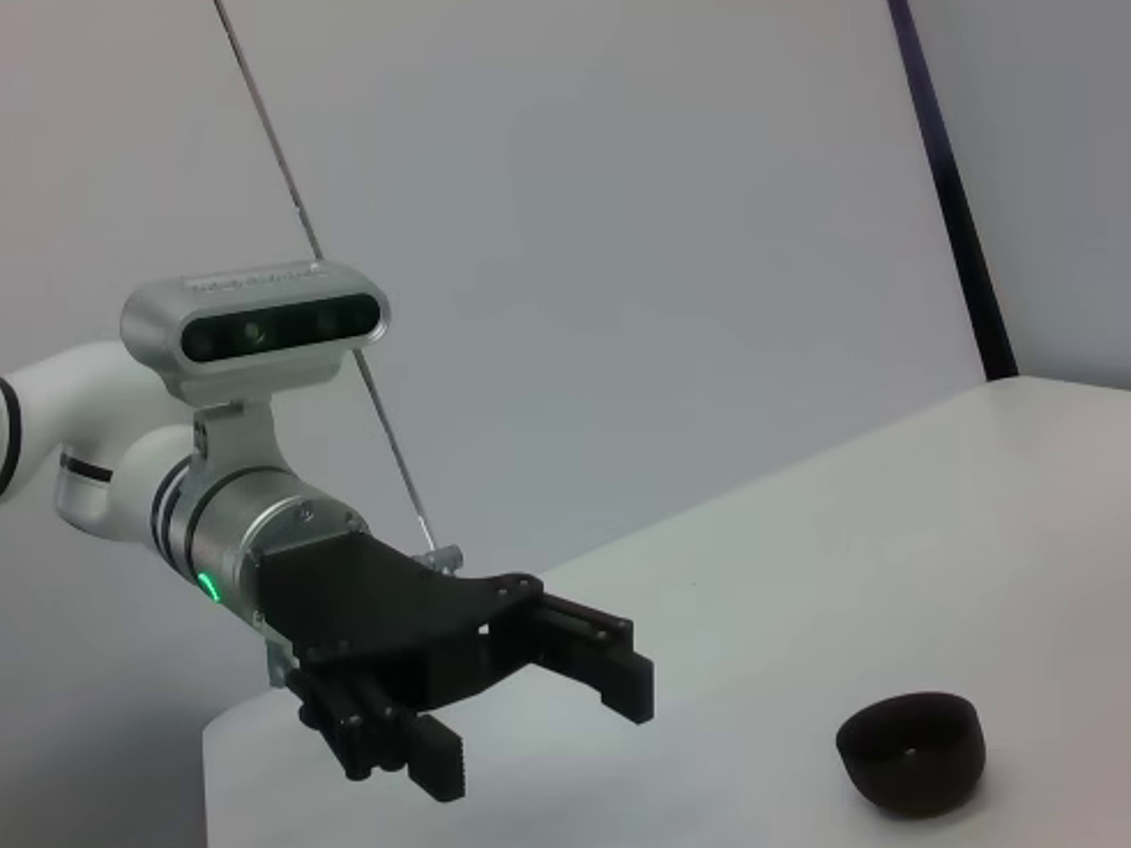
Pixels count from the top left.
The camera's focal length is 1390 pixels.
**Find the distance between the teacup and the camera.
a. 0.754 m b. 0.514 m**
b.

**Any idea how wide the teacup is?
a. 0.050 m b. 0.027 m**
a.

